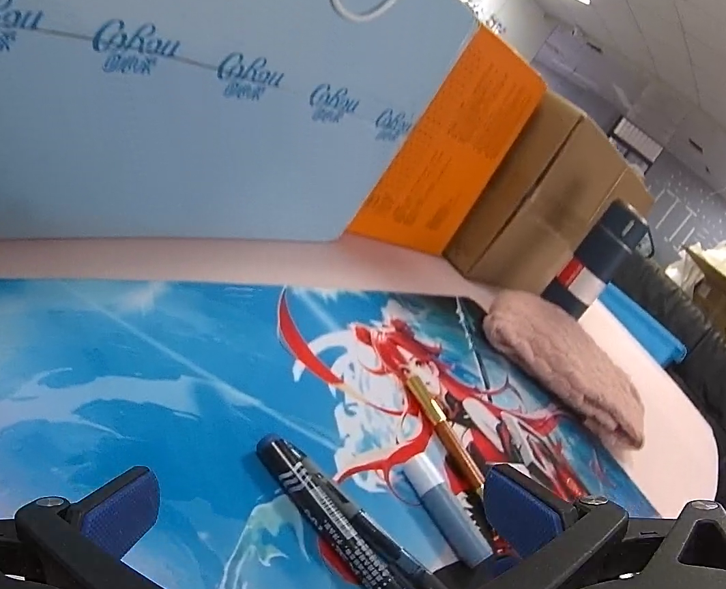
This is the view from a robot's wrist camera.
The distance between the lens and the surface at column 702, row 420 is 98.8cm.
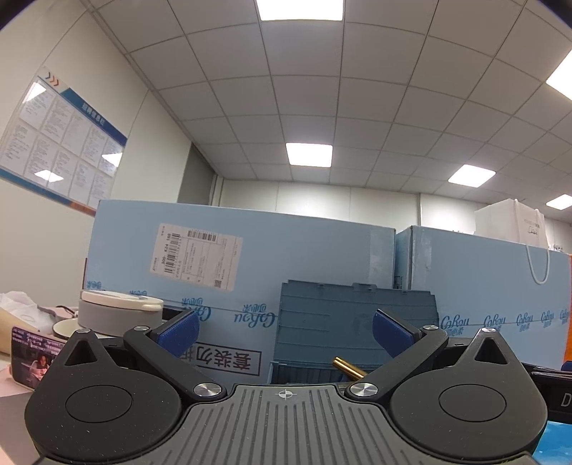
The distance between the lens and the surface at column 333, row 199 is 419.5cm.
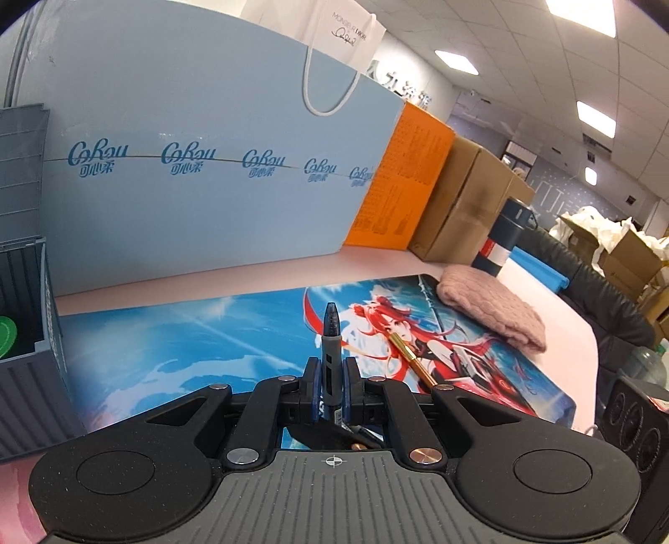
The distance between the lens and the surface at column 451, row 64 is 382.2cm.
